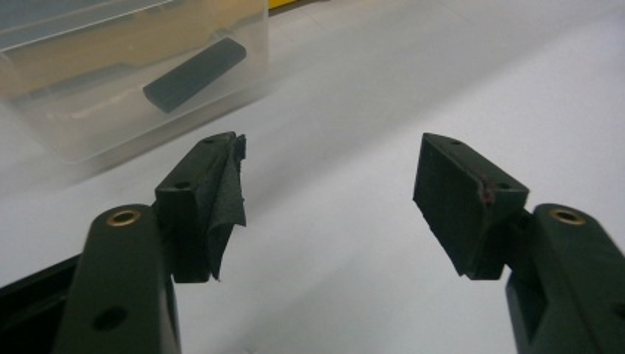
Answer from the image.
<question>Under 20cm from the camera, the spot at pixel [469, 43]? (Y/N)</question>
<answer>N.</answer>
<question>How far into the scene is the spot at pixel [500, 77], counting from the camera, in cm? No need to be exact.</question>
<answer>24cm.</answer>
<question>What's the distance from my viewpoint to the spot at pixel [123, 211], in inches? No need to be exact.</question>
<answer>3in.</answer>
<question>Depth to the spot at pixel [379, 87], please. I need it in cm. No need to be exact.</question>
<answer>22cm.</answer>
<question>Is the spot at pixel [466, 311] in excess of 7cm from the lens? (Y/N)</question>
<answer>Y.</answer>
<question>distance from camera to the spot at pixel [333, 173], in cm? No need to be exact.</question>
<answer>18cm.</answer>
